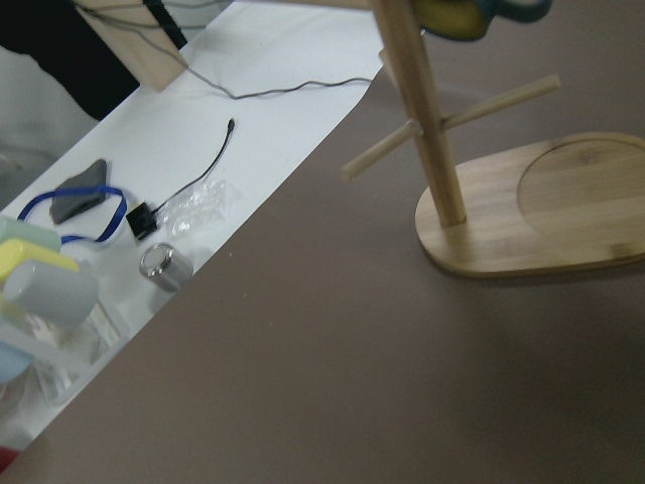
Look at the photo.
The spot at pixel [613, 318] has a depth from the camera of 34.1cm.
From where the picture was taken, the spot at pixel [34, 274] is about 54.0cm away.
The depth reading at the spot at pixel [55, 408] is 62.1cm.
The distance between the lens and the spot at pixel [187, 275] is 67.2cm.
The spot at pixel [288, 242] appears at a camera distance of 50.0cm.
